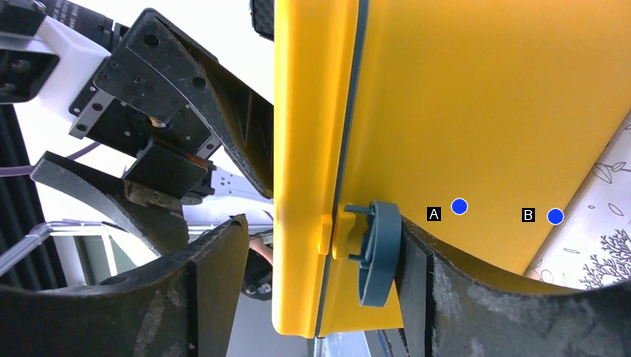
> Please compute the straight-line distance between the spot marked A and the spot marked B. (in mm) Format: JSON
{"estimate_mm": 58}
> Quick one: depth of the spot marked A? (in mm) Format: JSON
{"estimate_mm": 154}
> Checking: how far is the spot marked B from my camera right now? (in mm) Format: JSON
{"estimate_mm": 167}
